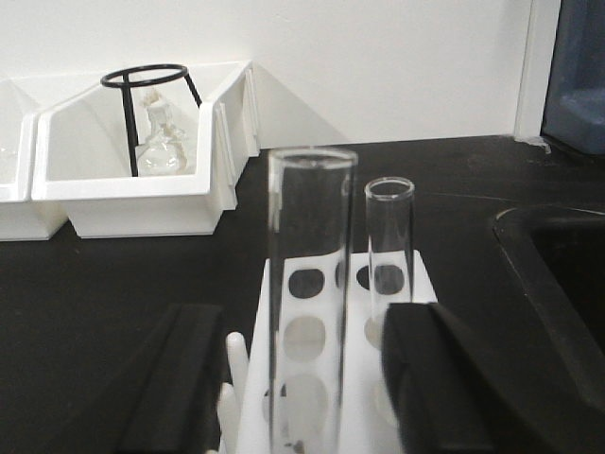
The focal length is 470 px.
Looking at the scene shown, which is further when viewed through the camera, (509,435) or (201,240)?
(201,240)

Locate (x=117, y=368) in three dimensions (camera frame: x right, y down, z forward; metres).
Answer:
(-0.113, 0.097, 0.293)

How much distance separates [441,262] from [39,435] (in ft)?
0.92

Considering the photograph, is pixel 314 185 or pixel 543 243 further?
pixel 543 243

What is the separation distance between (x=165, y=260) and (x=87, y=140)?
0.16 metres

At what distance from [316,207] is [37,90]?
609 mm

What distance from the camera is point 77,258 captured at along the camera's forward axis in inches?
16.12

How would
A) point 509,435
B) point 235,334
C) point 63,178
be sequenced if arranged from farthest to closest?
1. point 63,178
2. point 235,334
3. point 509,435

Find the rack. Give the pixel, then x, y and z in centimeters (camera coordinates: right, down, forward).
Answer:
(358, 355), at (1.9, 4.8, 15.5)

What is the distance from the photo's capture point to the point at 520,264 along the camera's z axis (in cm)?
34.7

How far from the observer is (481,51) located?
0.53 meters

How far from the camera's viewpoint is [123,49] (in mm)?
564

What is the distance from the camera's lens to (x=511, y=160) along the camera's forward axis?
505 mm

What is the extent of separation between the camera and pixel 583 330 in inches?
11.22

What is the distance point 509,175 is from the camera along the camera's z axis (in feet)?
1.56

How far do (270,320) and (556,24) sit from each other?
53.0cm

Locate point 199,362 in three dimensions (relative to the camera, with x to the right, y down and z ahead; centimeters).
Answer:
(-1.8, 2.7, 8.5)

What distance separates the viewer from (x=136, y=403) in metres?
0.07
